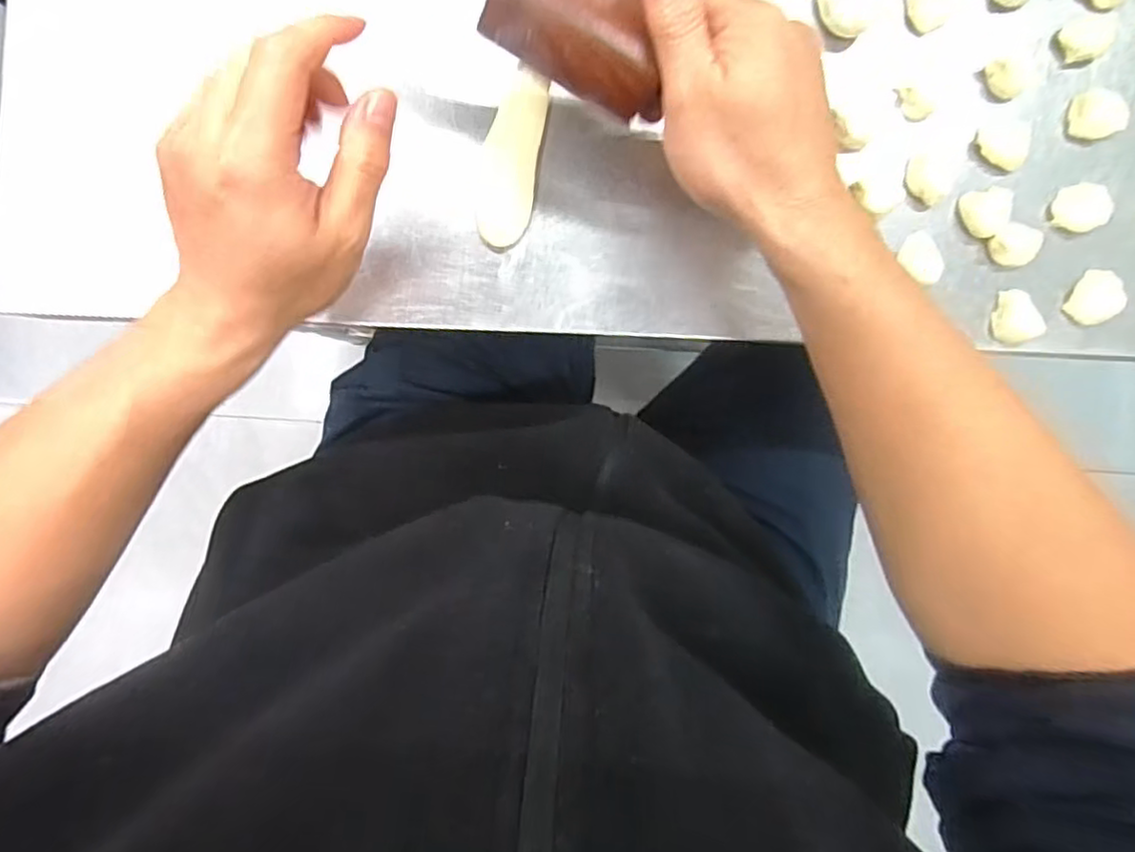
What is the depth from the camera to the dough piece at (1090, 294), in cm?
39.3
